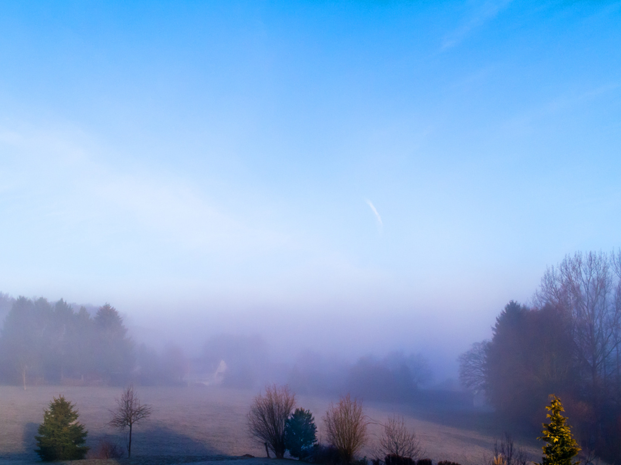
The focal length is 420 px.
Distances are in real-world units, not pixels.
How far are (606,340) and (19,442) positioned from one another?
198 ft

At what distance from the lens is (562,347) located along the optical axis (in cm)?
5225

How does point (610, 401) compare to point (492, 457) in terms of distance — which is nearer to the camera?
point (492, 457)

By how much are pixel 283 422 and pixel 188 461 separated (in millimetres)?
7002

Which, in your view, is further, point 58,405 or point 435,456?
point 435,456

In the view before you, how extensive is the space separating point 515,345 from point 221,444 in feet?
128

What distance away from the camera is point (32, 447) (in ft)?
108

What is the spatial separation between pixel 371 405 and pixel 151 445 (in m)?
52.2

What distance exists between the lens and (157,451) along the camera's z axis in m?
33.2

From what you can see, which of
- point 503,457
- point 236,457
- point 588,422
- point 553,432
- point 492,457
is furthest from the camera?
point 588,422

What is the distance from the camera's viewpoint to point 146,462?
27.6 metres

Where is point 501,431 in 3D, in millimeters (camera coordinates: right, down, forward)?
(22377, 23690, 52781)

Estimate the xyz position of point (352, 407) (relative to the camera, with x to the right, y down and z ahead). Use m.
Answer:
(2.73, 12.02, 29.38)

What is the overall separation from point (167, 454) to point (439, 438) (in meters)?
28.4

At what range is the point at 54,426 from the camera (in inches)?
1063

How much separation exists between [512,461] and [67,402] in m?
33.0

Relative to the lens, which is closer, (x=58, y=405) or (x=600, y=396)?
(x=58, y=405)

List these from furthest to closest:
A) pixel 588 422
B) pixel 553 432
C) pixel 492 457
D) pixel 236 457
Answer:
1. pixel 588 422
2. pixel 492 457
3. pixel 236 457
4. pixel 553 432

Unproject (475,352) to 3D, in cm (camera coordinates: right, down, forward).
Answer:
(2702, 2012, 7360)

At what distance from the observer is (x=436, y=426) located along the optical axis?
184 feet

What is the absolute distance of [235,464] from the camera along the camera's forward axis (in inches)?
996

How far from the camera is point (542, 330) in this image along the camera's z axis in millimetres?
53899

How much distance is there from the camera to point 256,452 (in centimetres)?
3540
